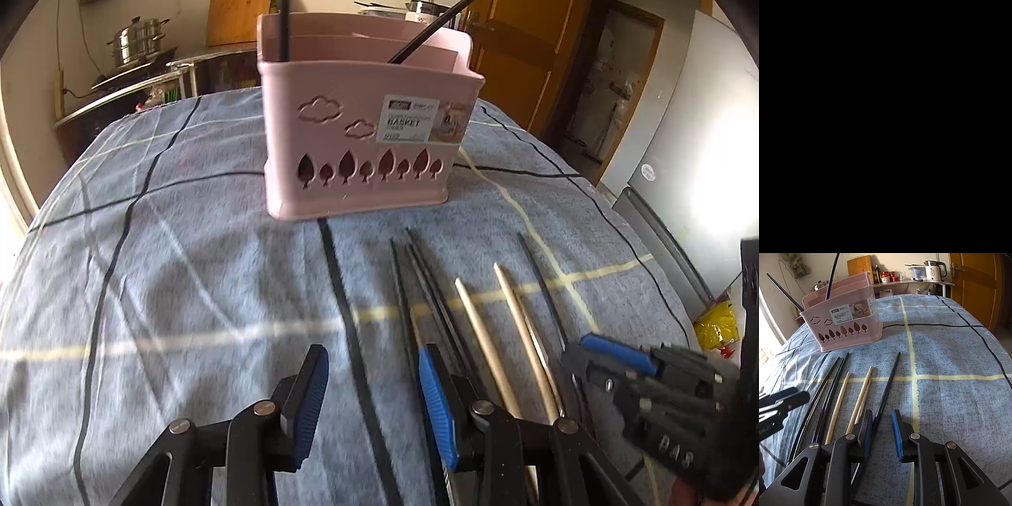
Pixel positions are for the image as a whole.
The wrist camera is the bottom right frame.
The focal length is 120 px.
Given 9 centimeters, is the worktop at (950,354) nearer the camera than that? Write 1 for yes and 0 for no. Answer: 0
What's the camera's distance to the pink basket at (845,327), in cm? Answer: 20.4 centimeters
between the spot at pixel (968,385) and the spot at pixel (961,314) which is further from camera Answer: the spot at pixel (961,314)
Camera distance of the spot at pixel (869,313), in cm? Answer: 18.7 centimeters
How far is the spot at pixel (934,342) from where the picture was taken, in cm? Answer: 18.9 centimeters
